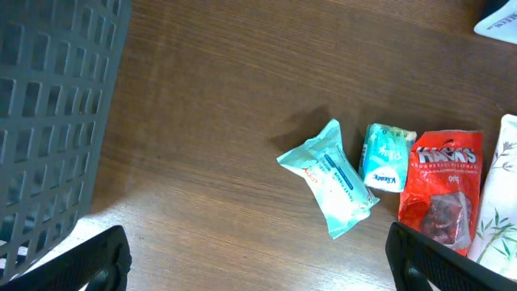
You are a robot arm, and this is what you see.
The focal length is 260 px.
With respect to the gripper, is the dark grey slatted basket seen at (63, 35) located on the left or on the right?
Answer:
left
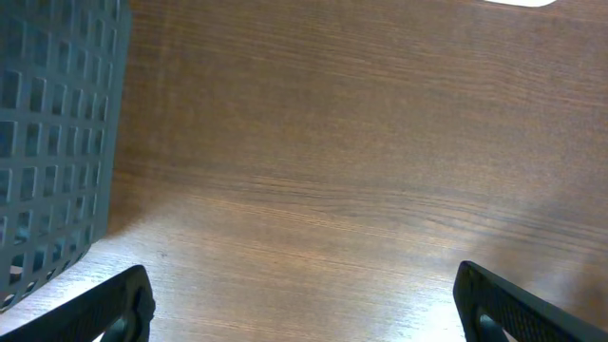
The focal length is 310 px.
With respect to the gripper, is the grey basket seen at (64, 36) located on the left or on the right?
Answer:
left
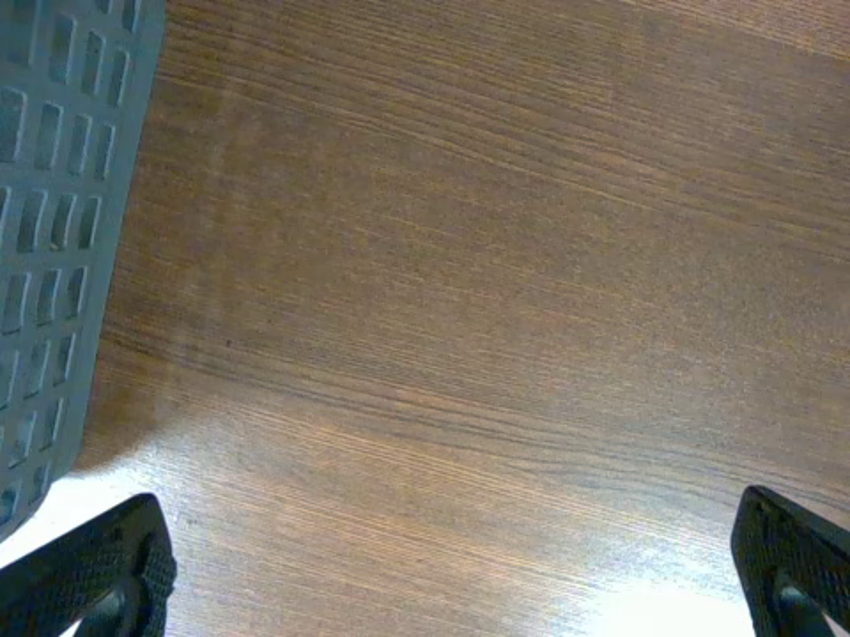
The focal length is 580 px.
With respect to the gripper, is the grey basket seen at (18, 73) located on the left or on the right?
Answer:
left
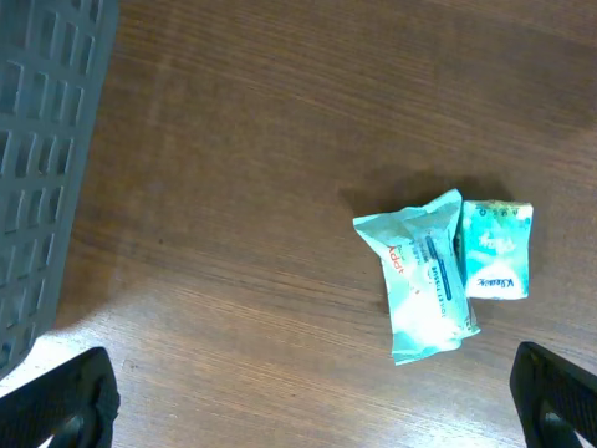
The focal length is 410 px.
With respect to the gripper, is the grey basket seen at (14, 54) located on the left or on the right?
Answer:
left
